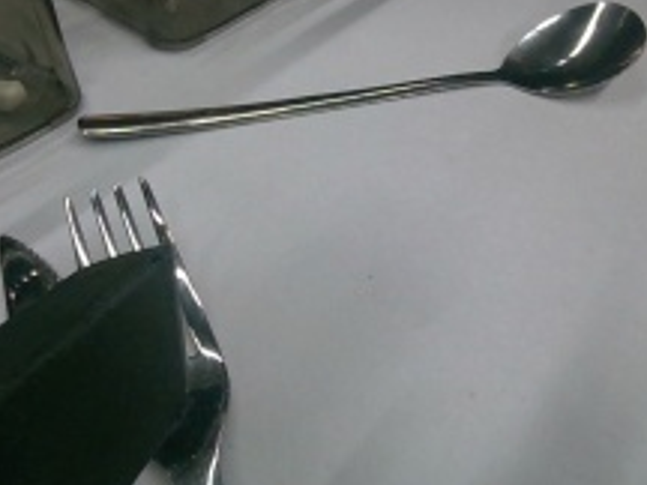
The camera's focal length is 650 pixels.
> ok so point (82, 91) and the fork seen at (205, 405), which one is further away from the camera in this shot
Point (82, 91).
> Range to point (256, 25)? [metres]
0.235 metres.
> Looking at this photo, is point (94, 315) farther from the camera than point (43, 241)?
No.
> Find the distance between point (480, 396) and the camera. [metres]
0.147 metres.
